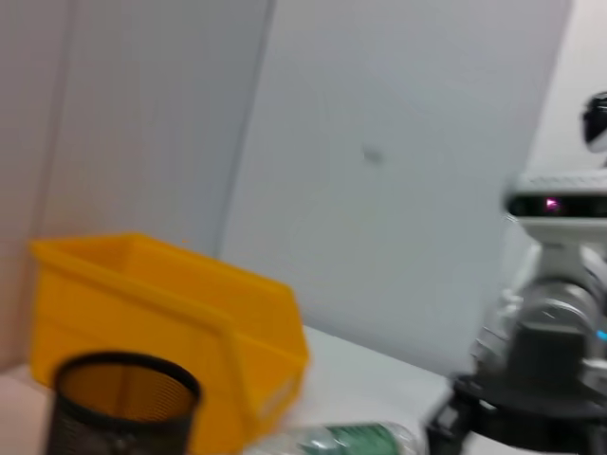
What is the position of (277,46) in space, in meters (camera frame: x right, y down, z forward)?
(-0.029, -0.269, 0.851)

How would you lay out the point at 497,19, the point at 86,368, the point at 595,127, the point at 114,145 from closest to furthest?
the point at 86,368, the point at 114,145, the point at 497,19, the point at 595,127

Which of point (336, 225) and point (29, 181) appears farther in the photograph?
point (336, 225)

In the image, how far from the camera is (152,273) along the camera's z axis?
1.914 feet

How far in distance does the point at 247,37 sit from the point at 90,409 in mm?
618

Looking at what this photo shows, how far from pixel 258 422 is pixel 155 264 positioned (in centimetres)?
21.7

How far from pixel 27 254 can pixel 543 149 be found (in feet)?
7.131

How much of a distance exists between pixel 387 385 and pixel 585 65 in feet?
6.478

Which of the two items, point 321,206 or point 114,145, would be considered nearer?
point 114,145

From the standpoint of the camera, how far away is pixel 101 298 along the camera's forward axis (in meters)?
0.455

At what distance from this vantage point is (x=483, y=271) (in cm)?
80.1

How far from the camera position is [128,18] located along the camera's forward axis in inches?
21.11

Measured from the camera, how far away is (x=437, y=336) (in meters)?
0.820

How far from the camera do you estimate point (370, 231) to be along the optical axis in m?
0.836

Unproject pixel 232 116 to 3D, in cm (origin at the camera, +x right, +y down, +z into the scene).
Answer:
(-9.1, -16.2, 81.9)

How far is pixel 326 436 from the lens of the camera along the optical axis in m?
0.416

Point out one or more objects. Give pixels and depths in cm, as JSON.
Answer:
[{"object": "trash can", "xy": [161, 322], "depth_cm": 43.9}]

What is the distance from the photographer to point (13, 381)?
49.2cm
